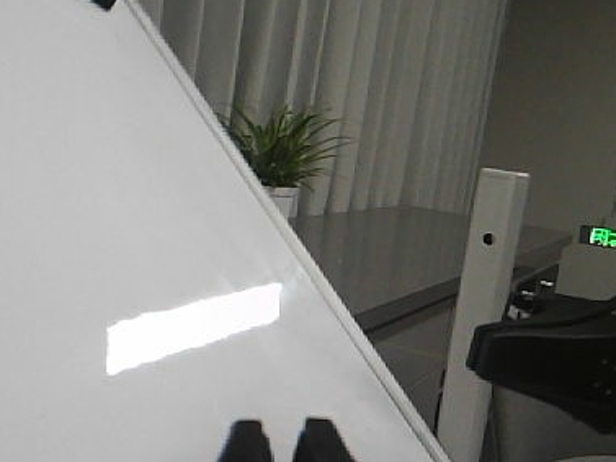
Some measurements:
Which one is more distant from the lens: the surface at 5,425 or the surface at 329,407?
surface at 329,407

Need depth of the surface at 40,43 from the camera. Give it in centimetres. Just the number.
63.3

Need depth of the surface at 232,275 from the camera. Give it in centimetres. Just the number.
63.5

How far is the surface at 208,162 from where the picture was taken? Give it in centimetres. Just the number.
72.0

Which is at less depth: the surface at 123,67 or the surface at 7,191?
surface at 7,191

How far do you reckon the surface at 5,425 is from the surface at 40,43? Give it in centimetres. Just the number.
34.0

Distance between the surface at 208,162 and the surface at 329,407 please
Give it in centimetres. Just the number.
24.6

